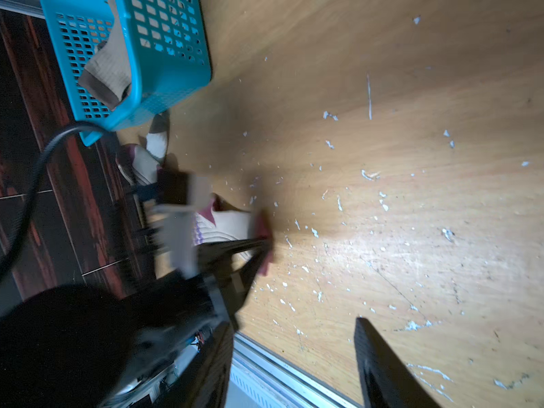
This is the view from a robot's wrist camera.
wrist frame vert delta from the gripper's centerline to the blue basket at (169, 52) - 112 mm up
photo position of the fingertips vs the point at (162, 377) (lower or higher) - higher
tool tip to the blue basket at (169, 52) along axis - 220 mm
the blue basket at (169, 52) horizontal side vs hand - left
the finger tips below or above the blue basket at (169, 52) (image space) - below
